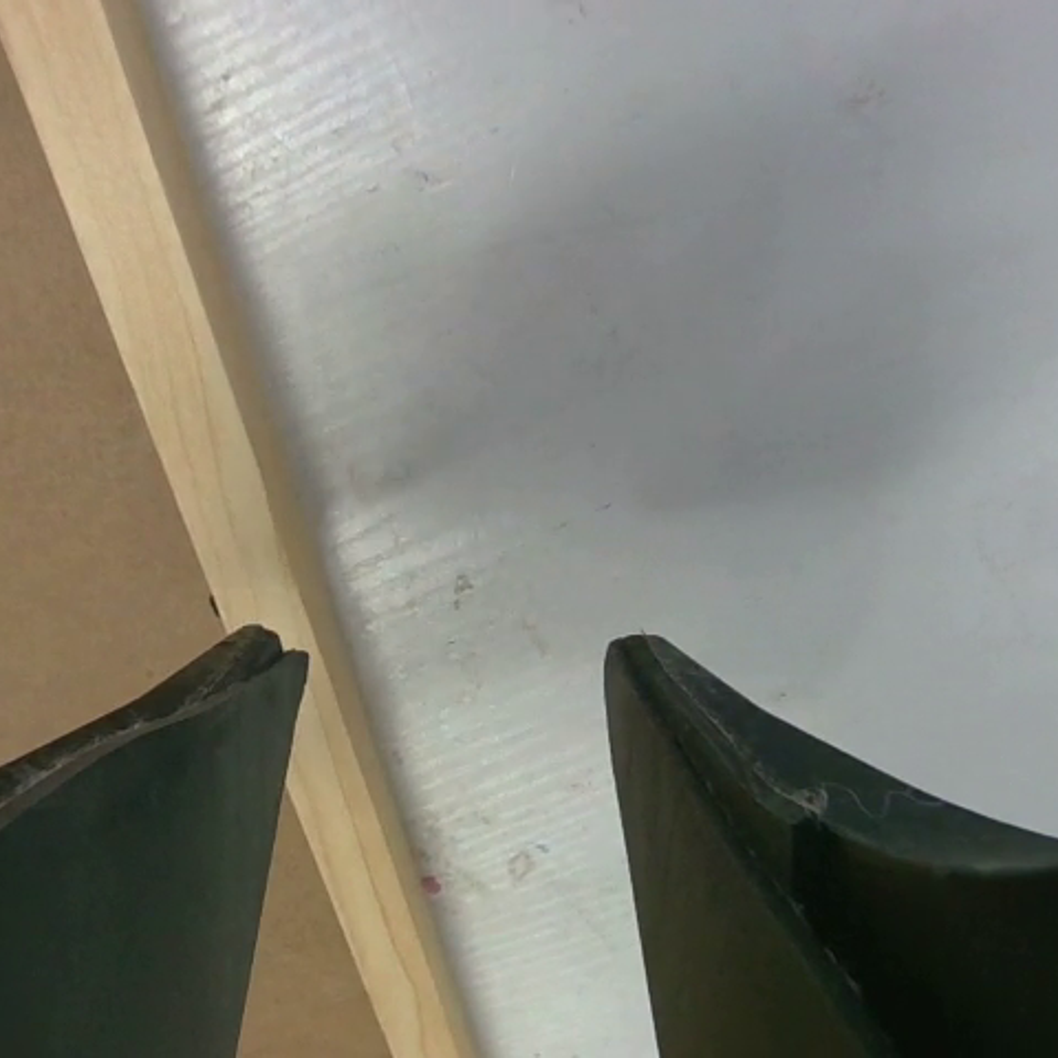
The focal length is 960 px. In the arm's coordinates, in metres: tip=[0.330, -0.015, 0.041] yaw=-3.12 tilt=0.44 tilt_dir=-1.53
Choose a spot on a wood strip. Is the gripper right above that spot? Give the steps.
Wood strip: pixel (177, 375)
Going straight down, the gripper lands at: (449, 559)
Offset right in the picture ≈ -0.043 m
Offset up in the picture ≈ 0.037 m
Picture right, in the arm's axes = (cos(yaw), sin(yaw)) = (cos(-3.12), sin(-3.12)) = (-1.000, -0.022)
Picture up, in the arm's axes = (-sin(yaw), cos(yaw)) = (0.022, -1.000)
Move = offset right * picture right + offset up * picture up = -0.043 * (-1.000, -0.022) + 0.037 * (0.022, -1.000) = (0.044, -0.036) m
Goal = tip + move = (0.330, -0.015) + (0.044, -0.036) = (0.374, -0.051) m
Distance to move = sqrt(0.044^2 + (-0.036)^2) = 0.057 m
Lined up (within 0.02 m)? 0.057 >= 0.02, so no
